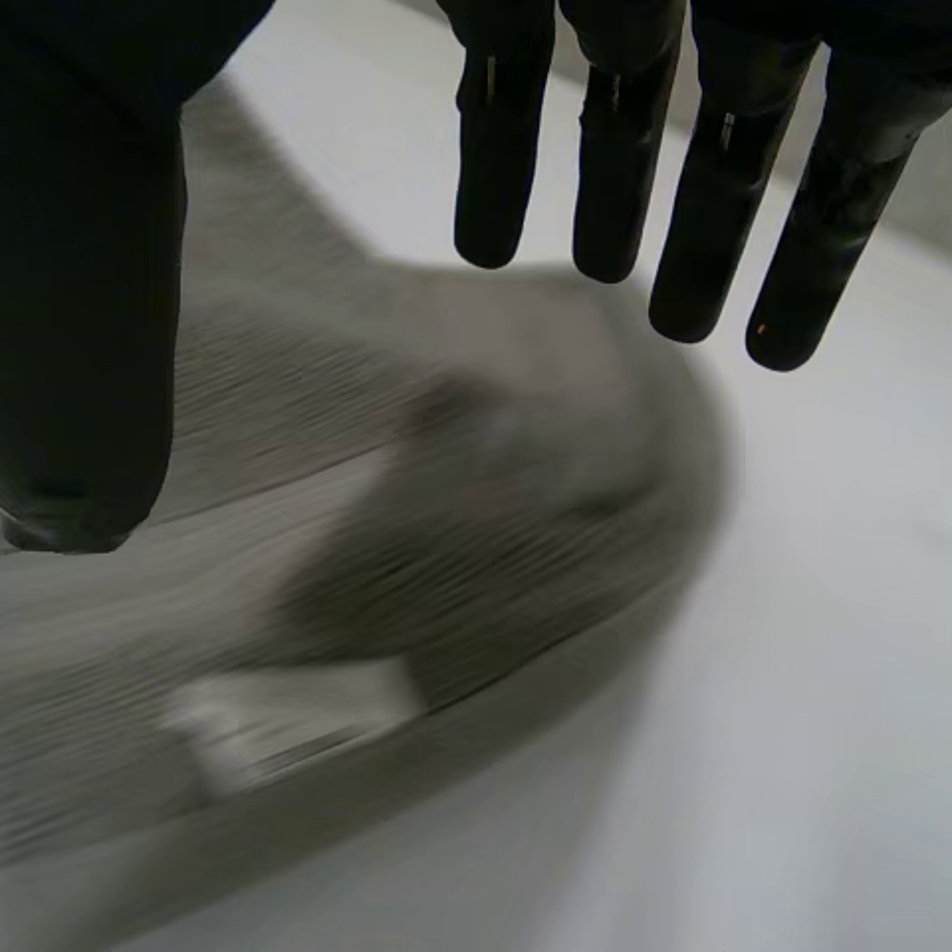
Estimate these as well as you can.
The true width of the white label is 1 inch.
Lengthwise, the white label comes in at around 2 inches.
